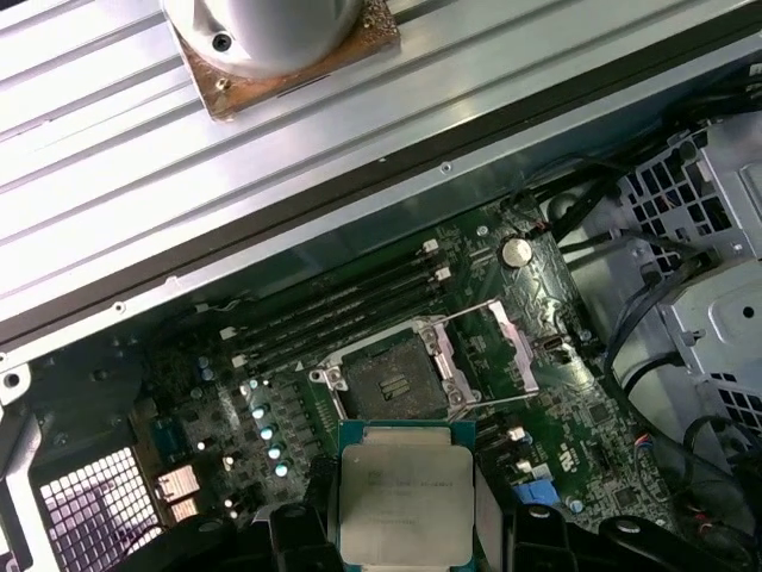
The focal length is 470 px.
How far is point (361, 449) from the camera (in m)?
0.153
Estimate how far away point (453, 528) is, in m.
0.150
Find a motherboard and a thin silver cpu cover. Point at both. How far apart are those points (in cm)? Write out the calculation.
Motherboard: pixel (458, 322), depth ≈ 32.7 cm
Thin silver cpu cover: pixel (406, 495), depth ≈ 15.1 cm
Gap across the image ≈ 6.4 cm
Depth gap = 32.7 - 15.1 = 17.6 cm
Distance = √(gap across the image² + depth gap²) = √(6.4² + 17.6²) = 18.7 cm
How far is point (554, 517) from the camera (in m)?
0.109
